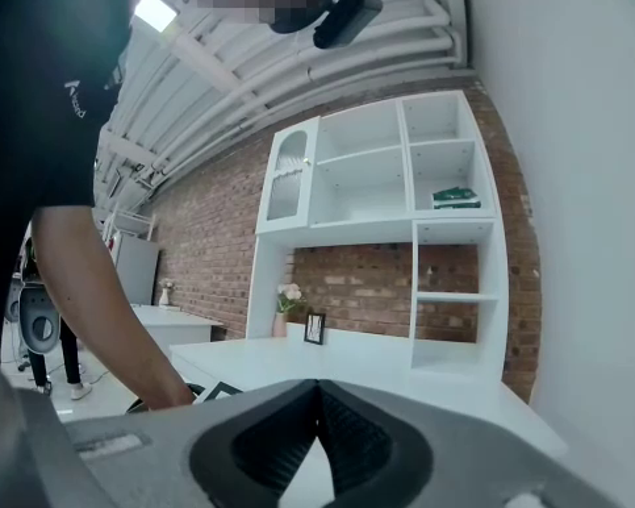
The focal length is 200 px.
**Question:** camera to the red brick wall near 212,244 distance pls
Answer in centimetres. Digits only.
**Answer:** 175.8

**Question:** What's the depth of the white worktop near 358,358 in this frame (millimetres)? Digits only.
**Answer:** 709

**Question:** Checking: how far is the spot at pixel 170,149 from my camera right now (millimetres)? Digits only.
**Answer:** 2015

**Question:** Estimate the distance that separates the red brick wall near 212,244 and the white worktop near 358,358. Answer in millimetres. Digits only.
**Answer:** 1646

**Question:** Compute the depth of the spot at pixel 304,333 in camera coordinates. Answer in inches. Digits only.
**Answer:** 38.5

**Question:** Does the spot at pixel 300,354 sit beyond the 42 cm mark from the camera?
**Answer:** Yes.

